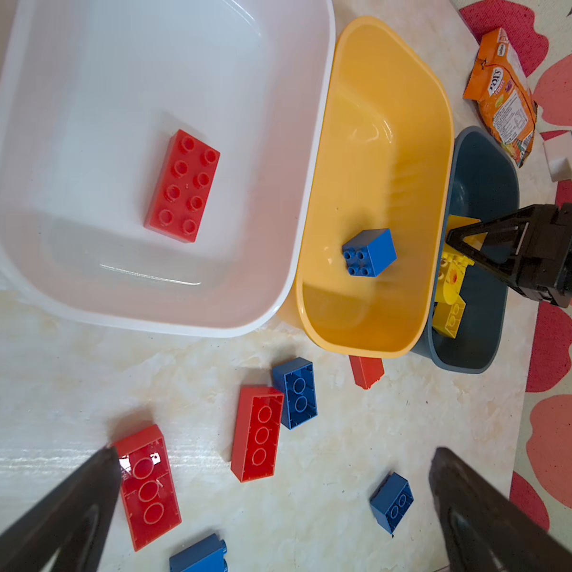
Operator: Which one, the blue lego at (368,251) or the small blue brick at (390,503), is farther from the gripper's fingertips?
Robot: The small blue brick
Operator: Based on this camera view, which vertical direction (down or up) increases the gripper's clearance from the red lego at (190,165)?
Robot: Down
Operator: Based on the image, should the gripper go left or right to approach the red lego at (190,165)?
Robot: Left
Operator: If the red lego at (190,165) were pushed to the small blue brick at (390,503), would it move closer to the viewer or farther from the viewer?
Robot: Farther
